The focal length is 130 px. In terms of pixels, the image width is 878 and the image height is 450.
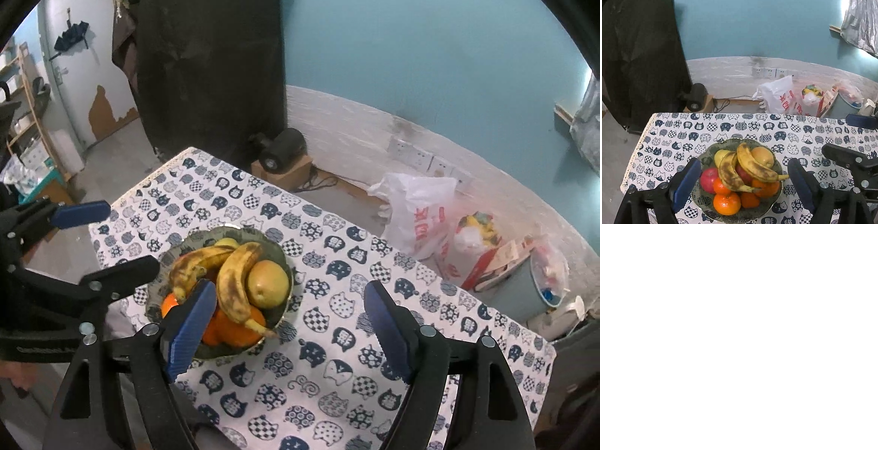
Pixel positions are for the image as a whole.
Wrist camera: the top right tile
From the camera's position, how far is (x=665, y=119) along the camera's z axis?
0.49 metres

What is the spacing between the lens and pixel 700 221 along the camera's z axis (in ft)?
0.72

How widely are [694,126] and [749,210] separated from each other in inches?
13.98

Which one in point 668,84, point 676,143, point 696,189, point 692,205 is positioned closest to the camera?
point 692,205

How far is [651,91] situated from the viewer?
0.58 metres

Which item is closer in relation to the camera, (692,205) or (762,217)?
(762,217)

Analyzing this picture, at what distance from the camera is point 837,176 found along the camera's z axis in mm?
288

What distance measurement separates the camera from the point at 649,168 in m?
0.34

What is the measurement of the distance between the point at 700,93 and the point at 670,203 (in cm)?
92.9

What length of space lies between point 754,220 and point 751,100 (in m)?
0.92

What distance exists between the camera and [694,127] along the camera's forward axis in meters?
0.47

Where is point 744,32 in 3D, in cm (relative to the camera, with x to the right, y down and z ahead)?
(2.2, -51.3, 70.1)

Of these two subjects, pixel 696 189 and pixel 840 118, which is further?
pixel 840 118

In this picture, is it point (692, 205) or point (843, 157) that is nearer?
point (843, 157)

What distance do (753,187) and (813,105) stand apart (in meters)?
0.72

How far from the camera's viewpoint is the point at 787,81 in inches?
33.08

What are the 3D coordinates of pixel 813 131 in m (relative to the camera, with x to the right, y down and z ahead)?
(0.273, 0.069, 0.412)

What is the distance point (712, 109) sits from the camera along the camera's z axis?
41.30 inches

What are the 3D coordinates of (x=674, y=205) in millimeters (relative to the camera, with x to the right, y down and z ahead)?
(-44, 59, 58)

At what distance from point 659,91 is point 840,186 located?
0.95m

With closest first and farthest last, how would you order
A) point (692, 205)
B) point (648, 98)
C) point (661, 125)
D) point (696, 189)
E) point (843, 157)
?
point (843, 157), point (692, 205), point (696, 189), point (661, 125), point (648, 98)

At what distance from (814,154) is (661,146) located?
0.56m

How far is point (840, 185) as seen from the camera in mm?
261
